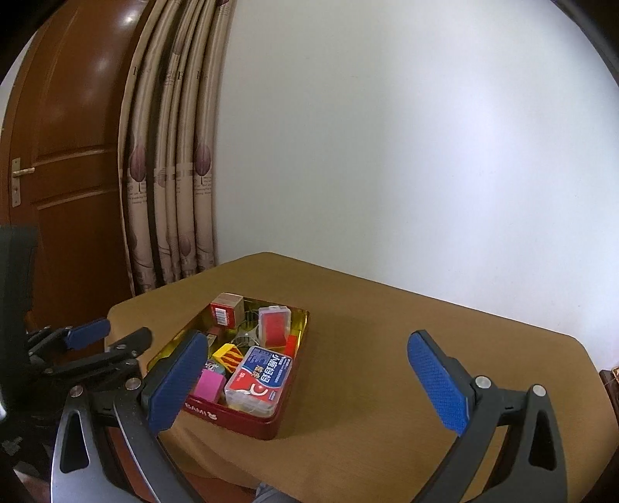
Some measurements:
The distance between the lens and the yellow block at x=227, y=355 is 12.2 inches.
Weighing point x=346, y=214 against point x=238, y=189 for camera distance, the nearer is point x=346, y=214.
The depth at the pink block at x=209, y=384 is 10.4 inches.
For the brown table at x=387, y=348 versus the patterned curtain at x=170, y=155, closer to the camera is the brown table.
Weighing the red barcode box at x=226, y=310 against point x=145, y=130 for camera distance, the nearer is the red barcode box at x=226, y=310.
The distance from the camera to point x=220, y=261 minus the distance to point x=302, y=146 comes out to 14.2 inches.
Point x=340, y=305 is at a depth of 22.0 inches.
Along the camera's viewing axis, point x=445, y=361 is 3.2 inches out.
